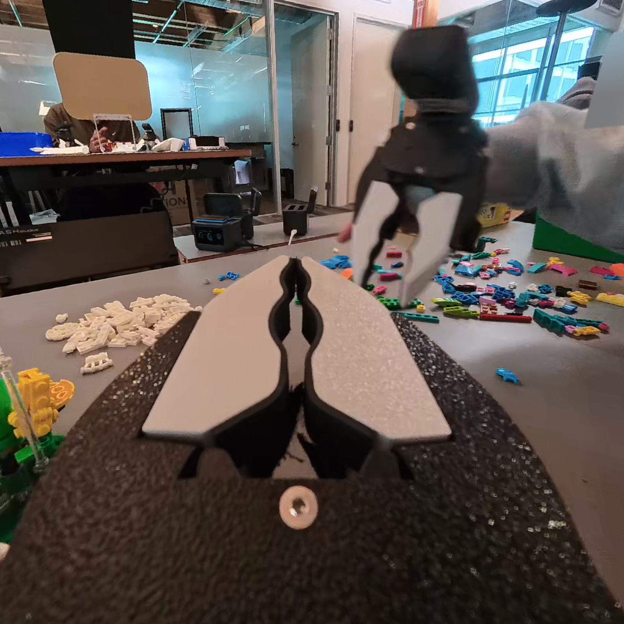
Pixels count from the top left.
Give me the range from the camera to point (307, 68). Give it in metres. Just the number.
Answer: 4.23
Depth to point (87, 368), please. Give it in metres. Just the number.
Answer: 0.25
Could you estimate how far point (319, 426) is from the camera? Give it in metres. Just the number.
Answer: 0.08
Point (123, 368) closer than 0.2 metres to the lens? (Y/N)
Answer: N
